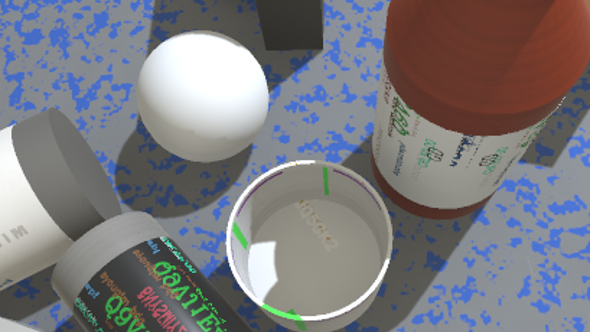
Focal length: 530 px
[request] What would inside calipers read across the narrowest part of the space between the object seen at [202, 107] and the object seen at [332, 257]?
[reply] 25 millimetres
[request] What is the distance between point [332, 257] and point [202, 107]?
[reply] 83 millimetres
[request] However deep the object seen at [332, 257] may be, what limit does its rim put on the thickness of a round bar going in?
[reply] 58 millimetres
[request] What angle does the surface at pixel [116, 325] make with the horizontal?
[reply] 25°
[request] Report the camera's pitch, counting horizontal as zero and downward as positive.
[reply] 65°
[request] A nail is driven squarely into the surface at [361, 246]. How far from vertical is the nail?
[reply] 0°
